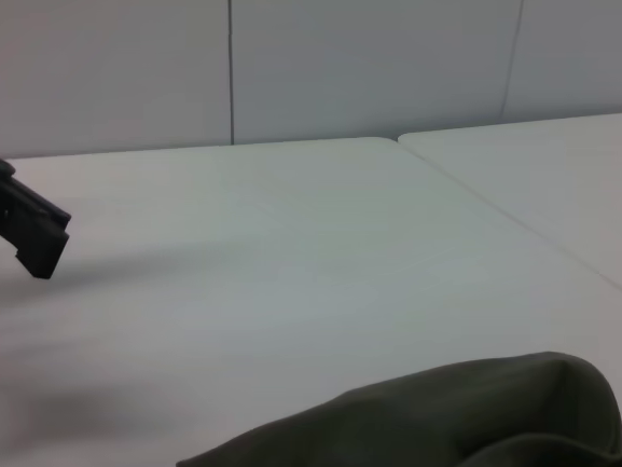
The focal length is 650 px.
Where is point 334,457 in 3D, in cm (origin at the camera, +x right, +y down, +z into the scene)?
(1.2, 11.1, 32.5)

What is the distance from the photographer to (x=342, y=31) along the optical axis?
0.78 meters

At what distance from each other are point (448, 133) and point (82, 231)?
19.65 inches

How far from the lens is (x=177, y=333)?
42.7 centimetres

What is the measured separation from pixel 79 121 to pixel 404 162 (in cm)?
36.4

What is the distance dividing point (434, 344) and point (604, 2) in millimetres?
687

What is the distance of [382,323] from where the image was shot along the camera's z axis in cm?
44.8

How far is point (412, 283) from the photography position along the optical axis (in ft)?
1.65

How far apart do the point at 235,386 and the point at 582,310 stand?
262 millimetres

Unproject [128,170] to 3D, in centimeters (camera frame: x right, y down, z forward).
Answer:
(-19.1, -6.6, 69.3)

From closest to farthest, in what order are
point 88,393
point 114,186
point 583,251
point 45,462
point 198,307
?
point 45,462 → point 88,393 → point 198,307 → point 583,251 → point 114,186

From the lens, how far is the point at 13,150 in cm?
71.1

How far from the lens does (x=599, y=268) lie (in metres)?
0.54

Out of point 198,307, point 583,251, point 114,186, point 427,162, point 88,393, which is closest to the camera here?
point 88,393

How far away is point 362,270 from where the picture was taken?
1.697 feet

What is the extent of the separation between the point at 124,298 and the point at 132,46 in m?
0.35

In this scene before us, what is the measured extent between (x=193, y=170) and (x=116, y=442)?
1.333 ft

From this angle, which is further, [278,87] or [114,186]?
[278,87]

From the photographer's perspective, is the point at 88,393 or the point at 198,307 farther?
the point at 198,307

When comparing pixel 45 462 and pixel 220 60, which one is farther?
pixel 220 60

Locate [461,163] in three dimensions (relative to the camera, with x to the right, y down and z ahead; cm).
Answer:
(17.6, -8.2, 75.8)

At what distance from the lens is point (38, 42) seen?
675 millimetres

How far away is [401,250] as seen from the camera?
55.1cm
